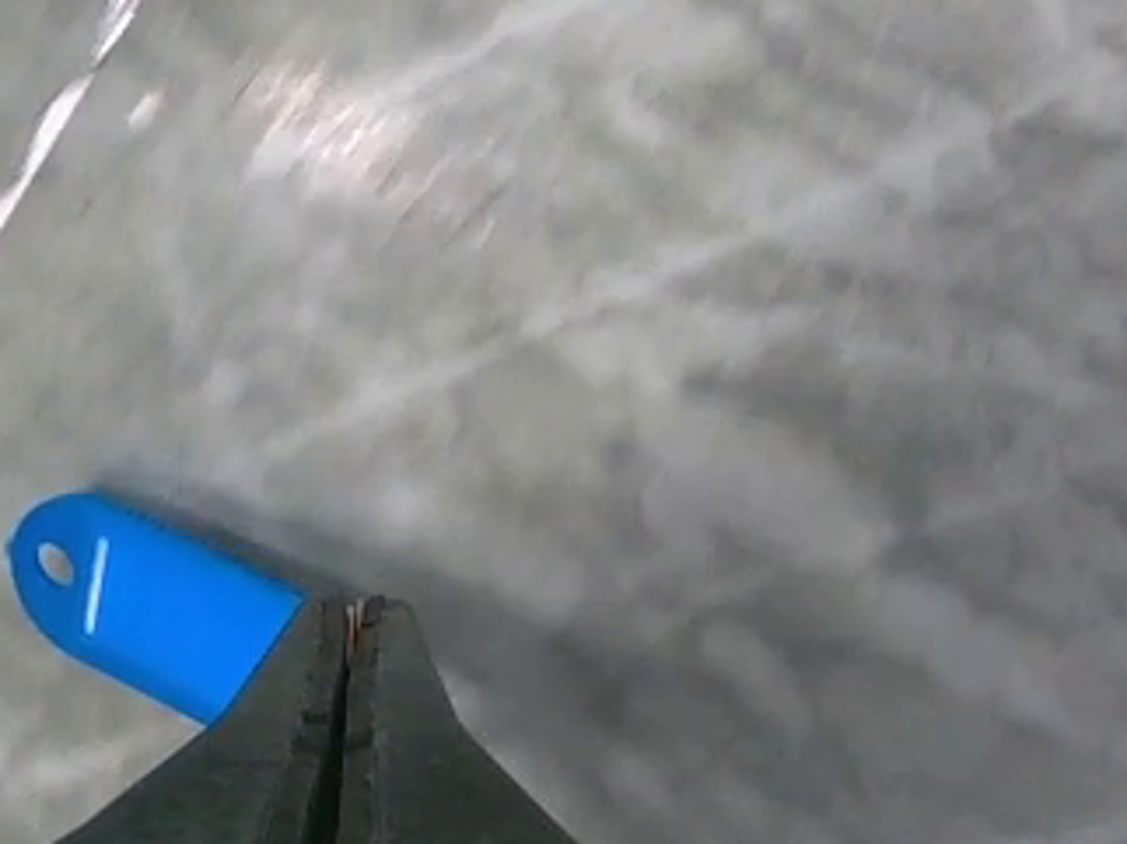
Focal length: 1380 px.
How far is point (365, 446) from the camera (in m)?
0.16
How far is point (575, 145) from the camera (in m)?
0.14
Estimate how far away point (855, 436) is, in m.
0.14
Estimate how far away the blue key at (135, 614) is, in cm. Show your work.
True span: about 2.0 cm
Opposite edges: (107, 675), (176, 530)
Apparent span = sqrt((176 - 107)^2 + (675 - 530)^2) = 161 px
Distance = focal length * true span / apparent span = 1380 * 2.0 / 161 = 17.1 cm
